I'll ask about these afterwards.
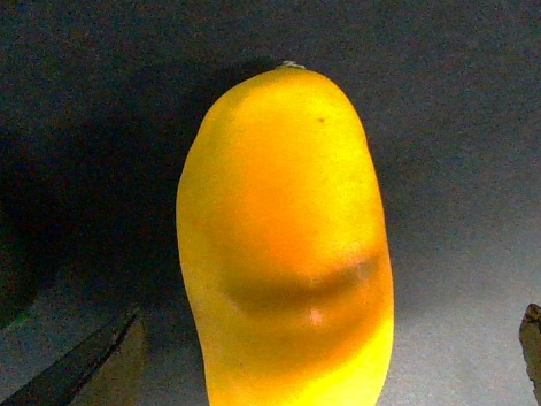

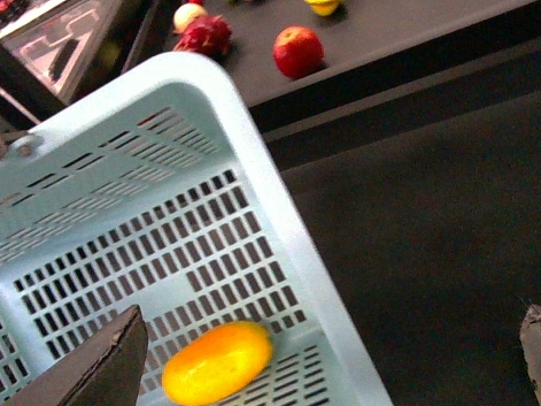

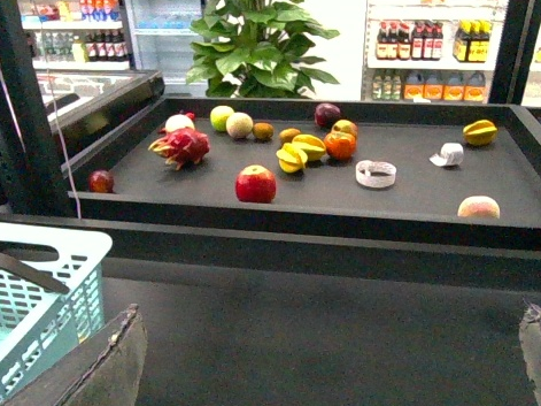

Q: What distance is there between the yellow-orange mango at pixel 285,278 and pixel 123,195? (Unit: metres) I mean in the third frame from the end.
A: They're about 0.077 metres apart.
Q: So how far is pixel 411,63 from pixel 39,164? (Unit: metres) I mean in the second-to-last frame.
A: Estimated: 0.578 metres.
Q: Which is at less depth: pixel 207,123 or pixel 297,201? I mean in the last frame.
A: Pixel 297,201 is nearer.
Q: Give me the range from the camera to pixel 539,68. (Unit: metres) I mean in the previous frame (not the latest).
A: Roughly 0.575 metres.
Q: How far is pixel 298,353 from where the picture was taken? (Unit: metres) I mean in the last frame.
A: It's 0.657 metres away.
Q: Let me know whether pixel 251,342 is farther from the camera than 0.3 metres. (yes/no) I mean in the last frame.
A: yes
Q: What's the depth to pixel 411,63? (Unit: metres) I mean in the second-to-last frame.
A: I'd say 0.687 metres.
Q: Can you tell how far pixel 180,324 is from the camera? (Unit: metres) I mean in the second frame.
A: The depth is 0.474 metres.
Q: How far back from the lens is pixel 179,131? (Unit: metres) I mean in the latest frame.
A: Estimated at 1.217 metres.
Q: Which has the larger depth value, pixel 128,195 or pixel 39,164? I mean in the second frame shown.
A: That would be pixel 128,195.
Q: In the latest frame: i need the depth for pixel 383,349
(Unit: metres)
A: 0.654 metres, roughly.
